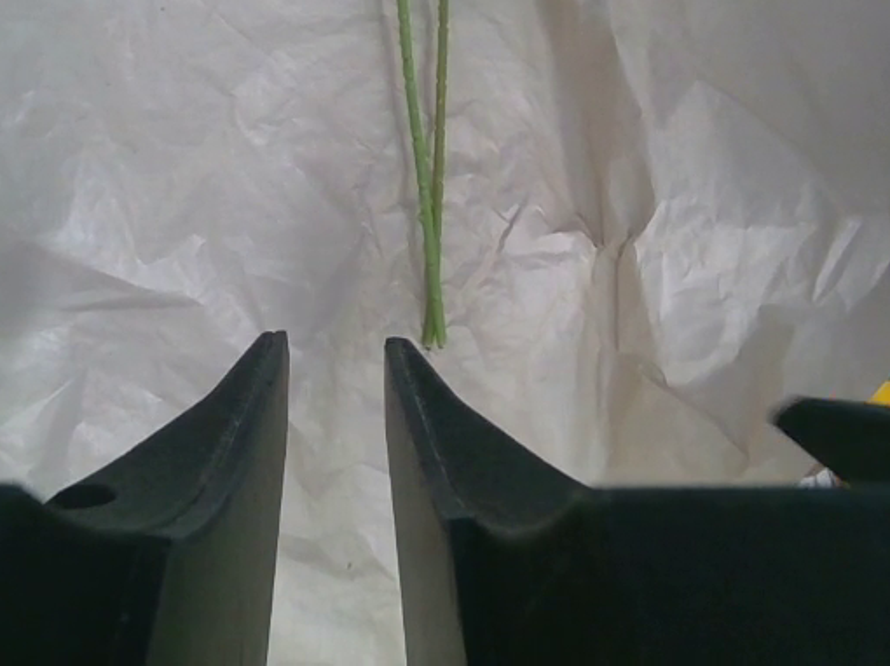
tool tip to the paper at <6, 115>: 0.160 meters
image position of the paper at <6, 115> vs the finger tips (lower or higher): higher
